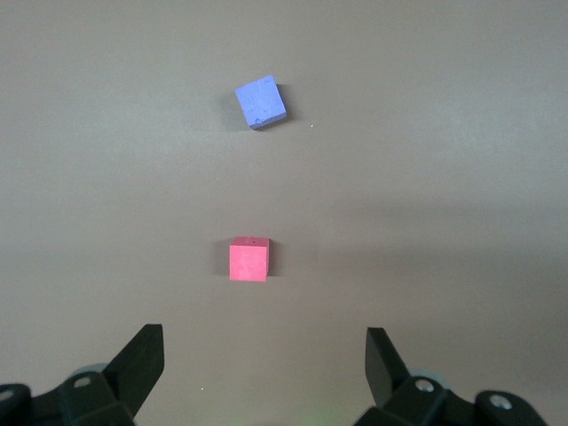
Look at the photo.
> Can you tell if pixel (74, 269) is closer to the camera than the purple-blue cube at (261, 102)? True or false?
False.
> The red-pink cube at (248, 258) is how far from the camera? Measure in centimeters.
55.5
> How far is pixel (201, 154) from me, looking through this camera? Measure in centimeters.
58.6
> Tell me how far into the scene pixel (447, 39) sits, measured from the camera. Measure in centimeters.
55.4
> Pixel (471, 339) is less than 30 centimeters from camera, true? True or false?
False.
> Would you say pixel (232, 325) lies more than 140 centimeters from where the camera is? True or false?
False.
